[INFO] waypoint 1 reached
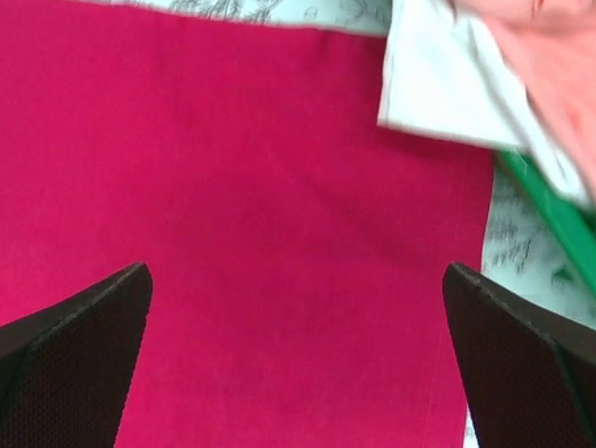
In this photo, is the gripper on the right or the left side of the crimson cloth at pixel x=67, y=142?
right
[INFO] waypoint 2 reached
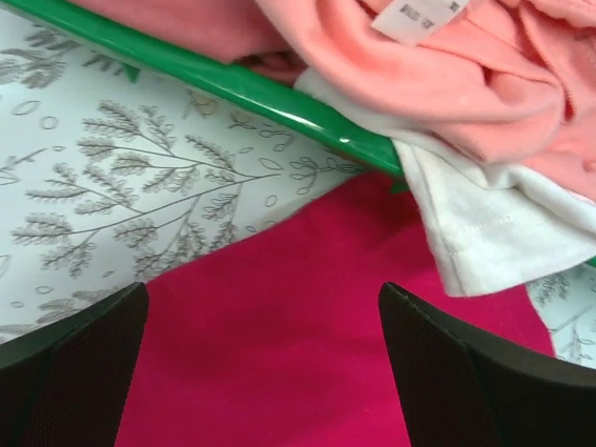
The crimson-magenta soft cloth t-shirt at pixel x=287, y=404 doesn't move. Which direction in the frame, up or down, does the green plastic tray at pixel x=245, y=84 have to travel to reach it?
down
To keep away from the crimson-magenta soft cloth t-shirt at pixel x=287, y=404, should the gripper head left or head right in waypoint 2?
left
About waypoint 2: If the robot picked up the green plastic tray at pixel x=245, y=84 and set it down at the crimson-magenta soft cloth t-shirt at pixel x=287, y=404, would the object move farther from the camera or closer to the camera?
farther
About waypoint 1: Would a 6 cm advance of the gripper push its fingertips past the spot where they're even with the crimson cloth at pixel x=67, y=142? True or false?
False.
